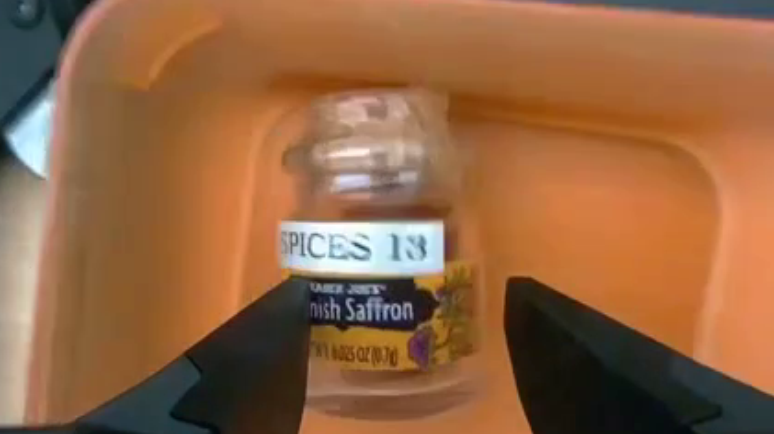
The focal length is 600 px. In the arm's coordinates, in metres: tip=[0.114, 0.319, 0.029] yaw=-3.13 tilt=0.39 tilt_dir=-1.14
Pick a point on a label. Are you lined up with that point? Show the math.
Label: at (326, 339)
Spot straight below the gripper: (400, 312)
Gap right in the picture: about -0.013 m
Gap up in the picture: about -0.005 m
Picture right, in the arm's axes = (cos(yaw), sin(yaw)) = (cos(-3.13), sin(-3.13)) = (-1.000, -0.012)
Picture up, in the arm's axes = (-sin(yaw), cos(yaw)) = (0.012, -1.000)
Move = gap right * picture right + gap up * picture up = -0.013 * (-1.000, -0.012) + (-0.005) * (0.012, -1.000) = (0.013, 0.005) m
Goal = tip + move = (0.114, 0.319) + (0.013, 0.005) = (0.127, 0.324) m
Distance to move = sqrt(0.013^2 + 0.005^2) = 0.014 m
Lined up (within 0.02 m)? 0.014 < 0.02, so yes
